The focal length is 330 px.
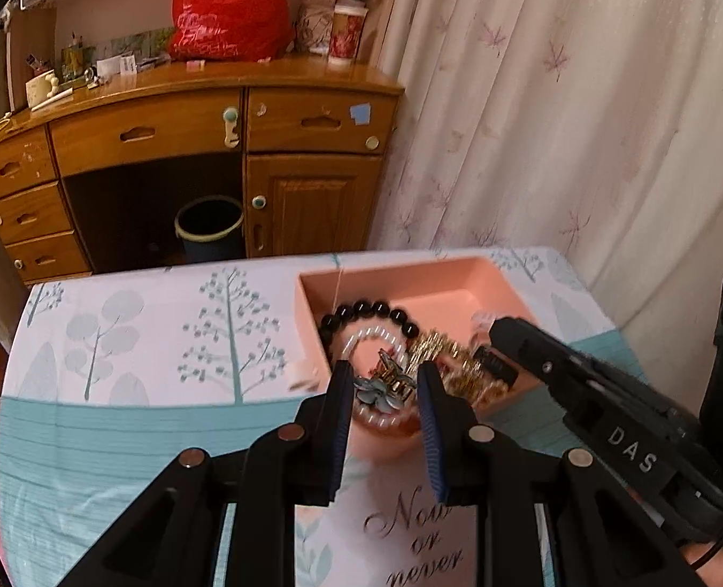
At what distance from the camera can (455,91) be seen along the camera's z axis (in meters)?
0.505

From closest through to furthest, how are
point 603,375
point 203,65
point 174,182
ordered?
point 603,375 → point 203,65 → point 174,182

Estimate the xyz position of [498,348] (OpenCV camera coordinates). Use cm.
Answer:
(6.8, 2.8, 15.3)

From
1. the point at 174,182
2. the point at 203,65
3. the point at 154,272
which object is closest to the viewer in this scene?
the point at 154,272

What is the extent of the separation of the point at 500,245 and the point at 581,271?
17.8 centimetres

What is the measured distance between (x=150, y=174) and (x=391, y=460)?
121.0 cm

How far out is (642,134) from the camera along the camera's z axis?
0.794 feet

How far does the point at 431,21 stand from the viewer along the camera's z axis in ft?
1.675

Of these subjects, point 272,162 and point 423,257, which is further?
point 272,162

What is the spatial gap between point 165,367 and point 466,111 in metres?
0.579

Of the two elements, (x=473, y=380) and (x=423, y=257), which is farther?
(x=423, y=257)

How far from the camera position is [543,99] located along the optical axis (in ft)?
1.185

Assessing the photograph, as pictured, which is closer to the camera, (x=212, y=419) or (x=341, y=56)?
(x=212, y=419)

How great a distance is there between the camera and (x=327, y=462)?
0.070 m

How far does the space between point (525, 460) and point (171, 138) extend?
0.762 m

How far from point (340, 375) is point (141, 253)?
51.92 inches

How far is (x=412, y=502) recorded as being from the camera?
0.585ft

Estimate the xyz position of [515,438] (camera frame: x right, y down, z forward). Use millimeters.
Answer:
(118, 113, 217)

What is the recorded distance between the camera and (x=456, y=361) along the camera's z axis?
0.762ft

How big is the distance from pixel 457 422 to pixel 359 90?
2.303 ft

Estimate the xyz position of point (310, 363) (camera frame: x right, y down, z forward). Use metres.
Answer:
(-0.033, 0.045, 0.207)

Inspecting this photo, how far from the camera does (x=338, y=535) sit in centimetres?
15.8

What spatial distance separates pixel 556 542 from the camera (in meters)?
0.050
